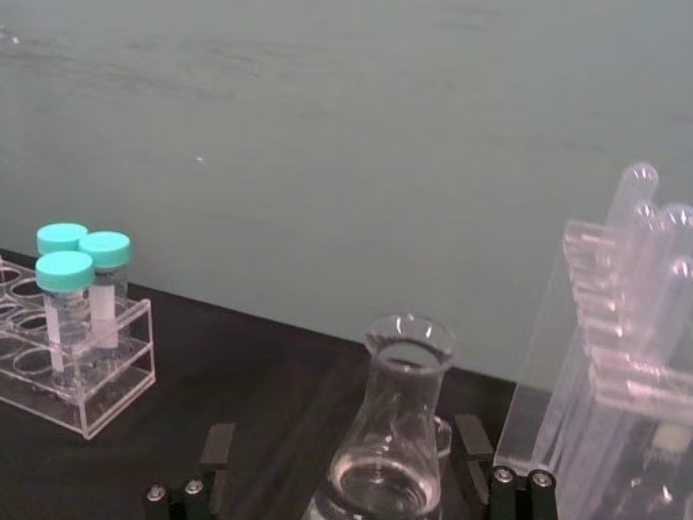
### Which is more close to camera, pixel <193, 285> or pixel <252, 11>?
pixel <252, 11>

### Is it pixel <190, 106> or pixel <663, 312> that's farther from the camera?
pixel <190, 106>

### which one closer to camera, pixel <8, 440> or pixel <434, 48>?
pixel <8, 440>

